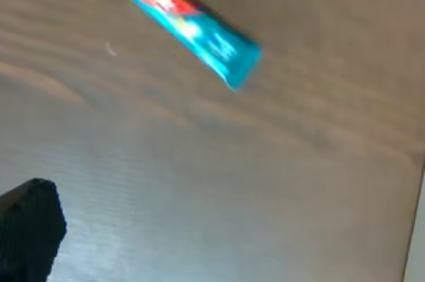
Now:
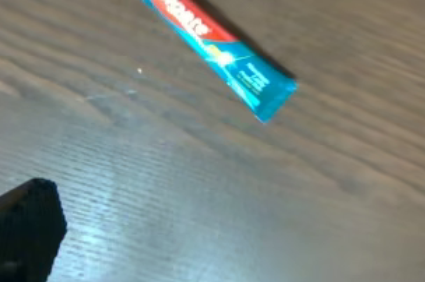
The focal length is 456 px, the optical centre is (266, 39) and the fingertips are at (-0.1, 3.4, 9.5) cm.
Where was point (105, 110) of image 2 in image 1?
[78, 91]
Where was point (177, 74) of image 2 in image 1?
[146, 49]
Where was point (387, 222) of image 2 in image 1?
[361, 177]
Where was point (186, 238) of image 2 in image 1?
[168, 209]
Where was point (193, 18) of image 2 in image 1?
out of view
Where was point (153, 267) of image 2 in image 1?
[138, 242]
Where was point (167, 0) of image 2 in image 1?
out of view
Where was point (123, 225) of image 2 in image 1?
[105, 204]
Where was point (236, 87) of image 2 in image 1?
[206, 57]
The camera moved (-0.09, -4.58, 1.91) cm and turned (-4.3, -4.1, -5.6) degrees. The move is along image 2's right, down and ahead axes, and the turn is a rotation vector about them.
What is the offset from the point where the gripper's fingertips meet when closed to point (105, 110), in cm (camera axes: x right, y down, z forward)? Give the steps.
Same point in image 1: (78, 91)
Lens distortion: small
With the camera's turn undone = (78, 91) rotated by (4.3, 4.1, 5.6) degrees = (113, 39)
Shift in y = 39 − 110 = -71 px
Pixels from centre = 39 − 39 = 0 px
Depth = (focal length × move down − pixels from centre × move ahead) ÷ shift = (456 × (-4.58) − 0 × 1.91) ÷ (-71) = (-2088.48 − 0) ÷ (-71) = -2088.48 ÷ (-71) = 29.4 cm
Right of the camera = (x − centre x) × depth ÷ focal length = (105 − 266) × 29.4 ÷ 456 = -10.4 cm
Down from the camera = (y − centre y) × depth ÷ focal length = (110 − 39) × 29.4 ÷ 456 = 4.6 cm
Offset = (right, down, depth) − fingertips = (-10.4, 4.6, 29.4) − (-0.1, 3.4, 9.5) = (-10.3, 1.2, 19.9) cm
Is that point where the fingertips would close? no
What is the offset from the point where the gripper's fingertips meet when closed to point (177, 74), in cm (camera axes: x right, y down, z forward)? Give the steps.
Same point in image 1: (146, 49)
Lens distortion: small
With the camera's turn undone = (146, 49) rotated by (4.3, 4.1, 5.6) degrees = (181, 5)
Shift in y = 5 − 74 = -69 px
Pixels from centre = 5 − 39 = -34 px
Depth = (focal length × move down − pixels from centre × move ahead) ÷ shift = (456 × (-4.58) − (-34) × 1.91) ÷ (-69) = (-2088.48 − (-64.94)) ÷ (-69) = -2023.54 ÷ (-69) = 29.3 cm
Right of the camera = (x − centre x) × depth ÷ focal length = (177 − 266) × 29.3 ÷ 456 = -5.7 cm
Down from the camera = (y − centre y) × depth ÷ focal length = (74 − 39) × 29.3 ÷ 456 = 2.2 cm
Offset = (right, down, depth) − fingertips = (-5.7, 2.2, 29.3) − (-0.1, 3.4, 9.5) = (-5.6, -1.2, 19.8) cm
Is that point where the fingertips would close? no
